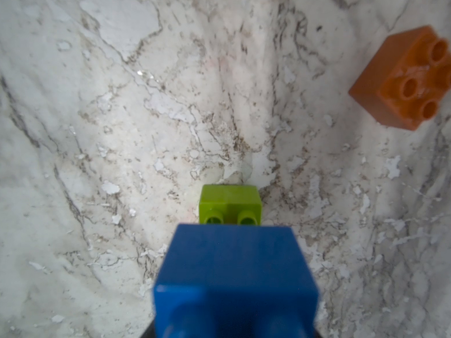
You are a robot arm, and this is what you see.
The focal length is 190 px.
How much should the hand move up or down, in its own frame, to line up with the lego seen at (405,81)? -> You need 8.0 cm up.
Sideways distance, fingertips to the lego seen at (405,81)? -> 7.7 cm right, approximately.
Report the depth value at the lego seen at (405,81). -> 8.4 cm, roughly.
